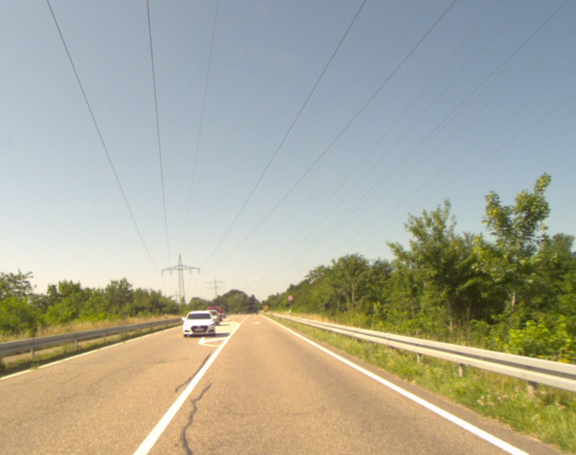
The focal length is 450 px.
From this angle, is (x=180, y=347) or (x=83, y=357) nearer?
(x=83, y=357)

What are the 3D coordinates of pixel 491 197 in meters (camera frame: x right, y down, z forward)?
(6.60, -0.81, 16.72)

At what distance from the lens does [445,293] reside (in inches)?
847

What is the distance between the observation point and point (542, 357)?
452 inches

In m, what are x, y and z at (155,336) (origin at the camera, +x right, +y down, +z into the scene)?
(-8.10, 6.53, 25.55)

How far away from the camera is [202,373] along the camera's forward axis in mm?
10907

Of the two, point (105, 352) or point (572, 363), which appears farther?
point (105, 352)

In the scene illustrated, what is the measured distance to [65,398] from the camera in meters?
7.75

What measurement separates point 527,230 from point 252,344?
36.1 ft

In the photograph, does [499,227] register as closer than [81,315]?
Yes

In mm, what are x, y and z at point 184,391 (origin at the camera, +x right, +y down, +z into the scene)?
(-2136, 3306, 8497)

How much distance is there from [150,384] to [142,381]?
53 cm

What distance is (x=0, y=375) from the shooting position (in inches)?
393

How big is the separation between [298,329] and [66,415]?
2450 cm

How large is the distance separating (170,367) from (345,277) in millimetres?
31872

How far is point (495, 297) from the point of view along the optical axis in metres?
22.7

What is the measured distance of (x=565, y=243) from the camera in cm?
3620

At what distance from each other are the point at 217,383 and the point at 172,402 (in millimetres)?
2102

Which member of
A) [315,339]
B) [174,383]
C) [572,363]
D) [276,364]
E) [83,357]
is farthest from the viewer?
[315,339]

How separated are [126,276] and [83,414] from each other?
6732 centimetres

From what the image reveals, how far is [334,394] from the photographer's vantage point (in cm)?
821

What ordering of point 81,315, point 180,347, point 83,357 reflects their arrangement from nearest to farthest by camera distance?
point 83,357, point 180,347, point 81,315

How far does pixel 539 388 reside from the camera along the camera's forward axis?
577 cm
